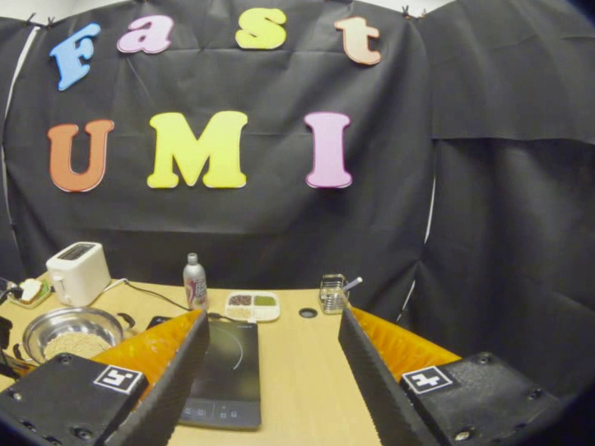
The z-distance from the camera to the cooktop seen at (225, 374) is 42.3 centimeters.
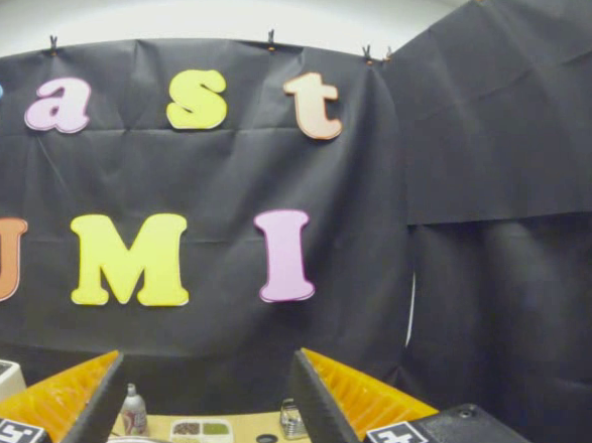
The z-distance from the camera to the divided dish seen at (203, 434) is 63.0 centimeters.
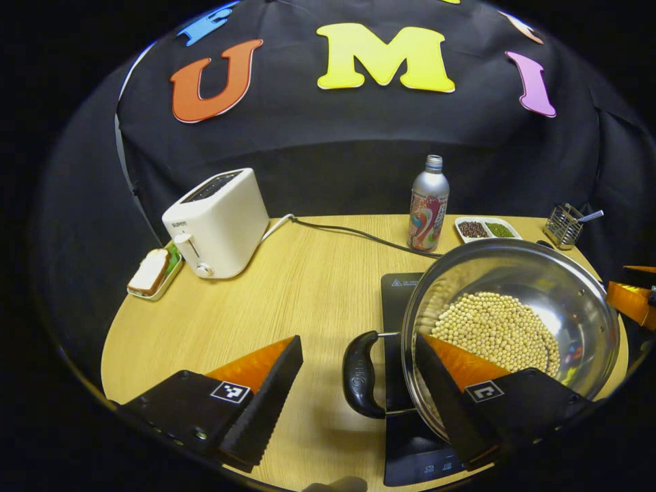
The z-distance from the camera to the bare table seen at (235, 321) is 29.7 centimeters.
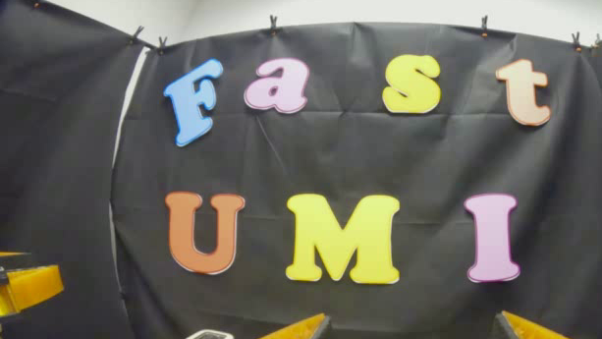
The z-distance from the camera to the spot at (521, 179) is 74.8 centimeters.
